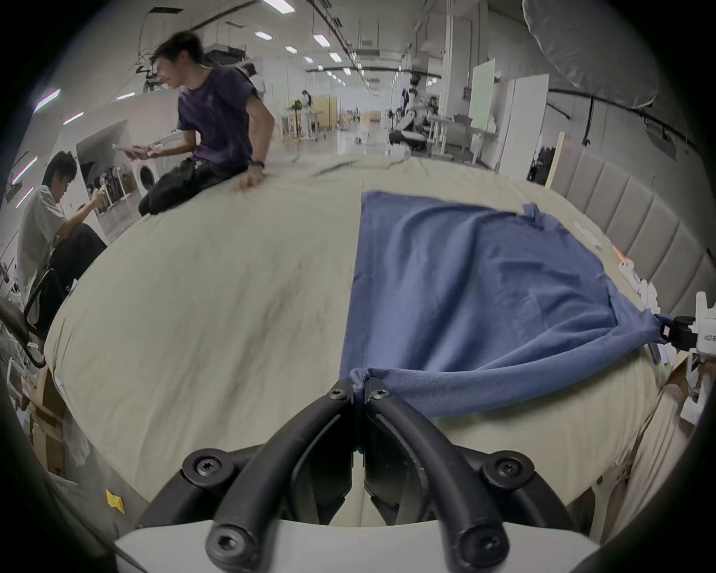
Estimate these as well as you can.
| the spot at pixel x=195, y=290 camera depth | 236 mm |
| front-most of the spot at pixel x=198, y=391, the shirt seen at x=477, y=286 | The spot at pixel x=198, y=391 |
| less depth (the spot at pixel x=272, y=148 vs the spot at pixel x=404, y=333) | The spot at pixel x=404, y=333 |
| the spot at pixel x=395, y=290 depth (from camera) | 241 mm |
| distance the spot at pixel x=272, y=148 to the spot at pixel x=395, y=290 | 5296 mm |
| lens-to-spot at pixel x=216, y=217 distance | 393 mm |
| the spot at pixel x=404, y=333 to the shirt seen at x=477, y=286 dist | 129 mm |
